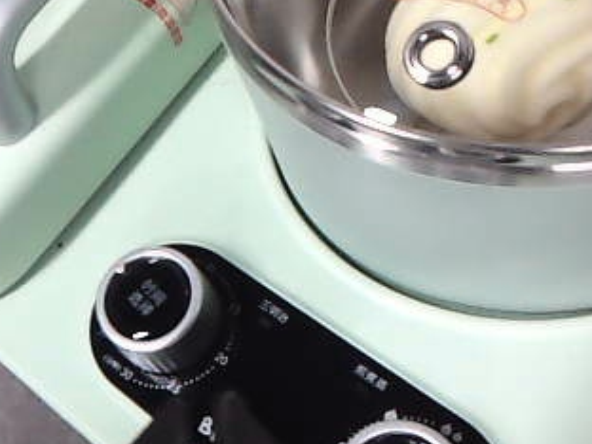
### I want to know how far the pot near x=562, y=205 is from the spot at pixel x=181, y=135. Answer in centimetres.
Close to 14.2 centimetres.

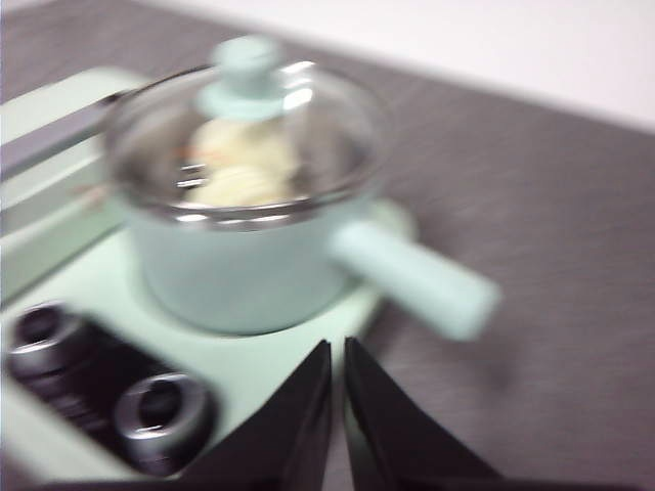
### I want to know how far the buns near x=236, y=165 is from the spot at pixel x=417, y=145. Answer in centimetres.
Close to 30.1 centimetres.

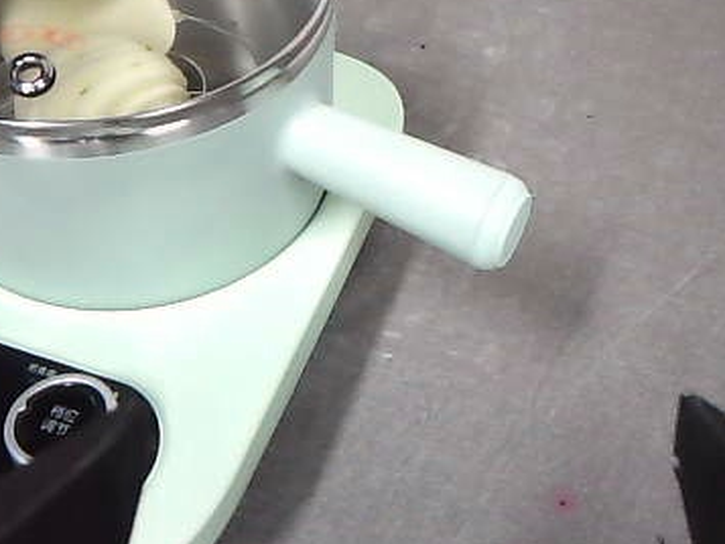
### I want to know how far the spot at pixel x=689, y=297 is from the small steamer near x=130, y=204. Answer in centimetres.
Close to 25.3 centimetres.

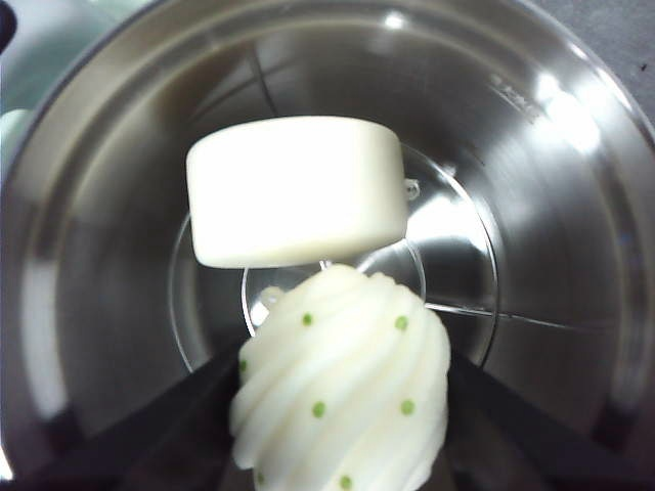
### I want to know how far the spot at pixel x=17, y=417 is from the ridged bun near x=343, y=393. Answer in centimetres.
Close to 7.4 centimetres.

